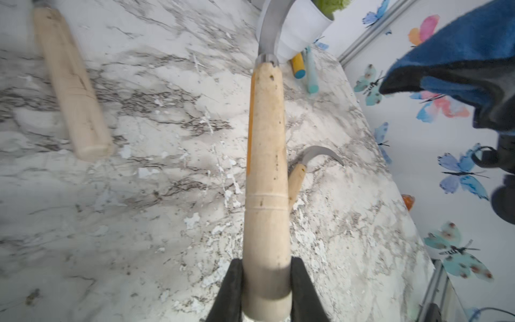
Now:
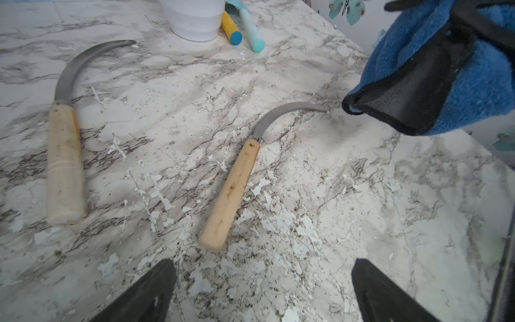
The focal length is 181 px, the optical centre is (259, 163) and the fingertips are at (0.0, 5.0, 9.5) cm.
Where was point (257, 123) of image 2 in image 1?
[304, 152]
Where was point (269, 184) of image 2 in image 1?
[303, 205]
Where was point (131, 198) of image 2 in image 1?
[213, 171]
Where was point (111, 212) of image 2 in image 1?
[197, 176]
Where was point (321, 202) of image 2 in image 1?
[331, 235]
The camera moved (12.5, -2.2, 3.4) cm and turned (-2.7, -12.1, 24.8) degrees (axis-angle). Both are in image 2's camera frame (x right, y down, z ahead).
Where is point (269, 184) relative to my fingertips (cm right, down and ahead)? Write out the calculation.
Same point in image 1: (303, 205)
Lens distortion: small
Corrected for the turn = (303, 205) rotated by (2.7, 12.1, -24.8) degrees = (358, 167)
Disparity in x = 358 − 269 = 89 px
Pixels from centre = 358 − 259 = 99 px
Depth = (focal length × move right − pixels from centre × move ahead) / disparity = (181 × 12.5 − 99 × 3.4) / 89 = (2262.5 − 336.6) / 89 = 1925.9 / 89 = 21.6 cm
Right of the camera ≈ 1.2 cm
Down from the camera ≈ 2.3 cm
From the fingertips = (right, down, depth) − fingertips = (1.2, 2.3, 21.6) − (0.0, 5.0, 9.5) = (1.2, -2.7, 12.1) cm
Would the fingertips close on that exact spot? no
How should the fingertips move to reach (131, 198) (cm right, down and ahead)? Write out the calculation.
Same point in image 1: (213, 171)
Lens distortion: small
Corrected for the turn = (213, 171) rotated by (2.7, 12.1, -24.8) degrees = (257, 173)
Disparity in x = 257 − 131 = 126 px
Pixels from centre = 257 − 259 = -2 px
Depth = (focal length × move right − pixels from centre × move ahead) / disparity = (181 × 12.5 − (-2) × 3.4) / 126 = (2262.5 − (-6.8)) / 126 = 2269.3 / 126 = 18.0 cm
Right of the camera ≈ -12.8 cm
Down from the camera ≈ 3.3 cm
From the fingertips = (right, down, depth) − fingertips = (-12.8, 3.3, 18.0) − (0.0, 5.0, 9.5) = (-12.8, -1.7, 8.5) cm
Would the fingertips close on that exact spot? no
